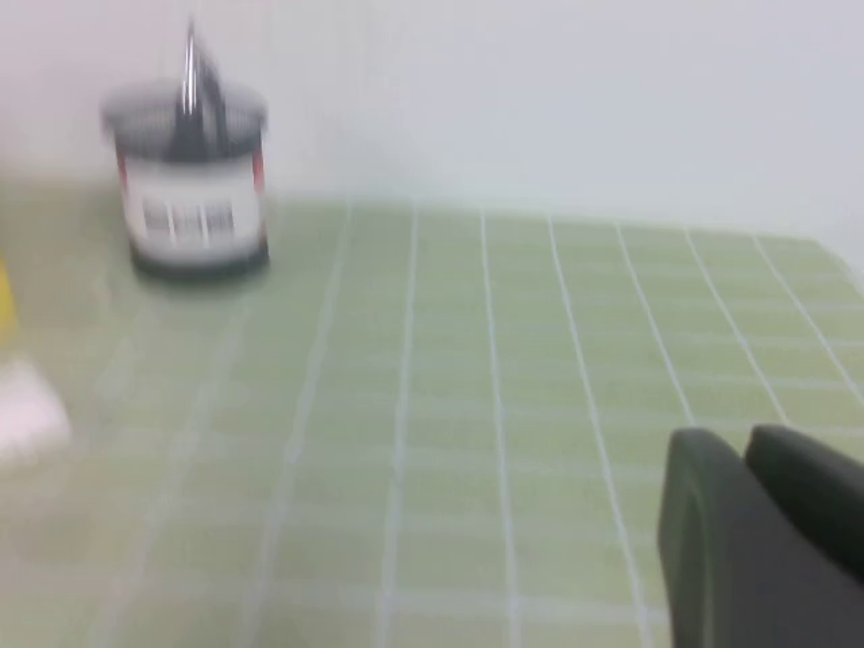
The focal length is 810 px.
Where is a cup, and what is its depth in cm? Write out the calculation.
Location: (191, 177)
Opposite edges: (119, 169), (262, 138)
Size in pixels = sqrt((262 - 119)**2 + (169 - 138)**2) = 146 px
Actual size ~ 8.0 cm
Distance from the camera = focal length * actual size / size in pixels = 810 * 8.0 / 146 = 44.4 cm
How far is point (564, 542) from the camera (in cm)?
32.4
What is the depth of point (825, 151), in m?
0.566
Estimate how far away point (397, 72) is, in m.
0.553
